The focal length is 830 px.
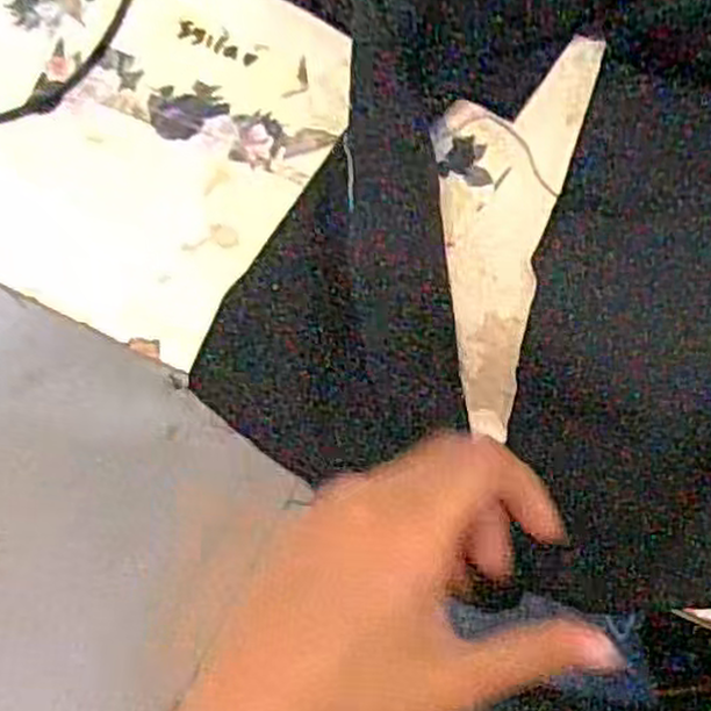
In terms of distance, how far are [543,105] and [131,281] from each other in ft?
0.665

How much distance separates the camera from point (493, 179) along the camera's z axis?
0.393 meters

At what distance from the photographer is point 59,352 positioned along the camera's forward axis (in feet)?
2.615

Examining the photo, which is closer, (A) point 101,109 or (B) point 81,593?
(A) point 101,109

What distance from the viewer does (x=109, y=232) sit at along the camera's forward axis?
0.444 metres

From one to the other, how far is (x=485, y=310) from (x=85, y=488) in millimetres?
564

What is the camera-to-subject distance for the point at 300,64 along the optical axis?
442mm

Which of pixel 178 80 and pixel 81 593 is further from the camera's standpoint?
pixel 81 593

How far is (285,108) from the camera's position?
0.435 meters

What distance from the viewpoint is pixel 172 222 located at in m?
0.438

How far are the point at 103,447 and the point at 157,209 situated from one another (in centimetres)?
44.9

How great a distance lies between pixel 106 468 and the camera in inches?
33.16

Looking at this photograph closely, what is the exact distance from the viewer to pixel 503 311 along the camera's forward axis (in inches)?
14.54

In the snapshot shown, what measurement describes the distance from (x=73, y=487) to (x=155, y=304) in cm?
45.0

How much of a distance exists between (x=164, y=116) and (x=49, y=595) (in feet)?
1.697

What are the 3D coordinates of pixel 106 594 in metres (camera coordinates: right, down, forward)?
(-0.239, 0.236, 0.847)

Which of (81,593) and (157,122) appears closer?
(157,122)

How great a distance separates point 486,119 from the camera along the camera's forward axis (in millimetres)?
400

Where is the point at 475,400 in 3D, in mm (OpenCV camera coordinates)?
(51, 19, 353)

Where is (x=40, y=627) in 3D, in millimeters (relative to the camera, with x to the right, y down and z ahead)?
(-283, 252, 796)
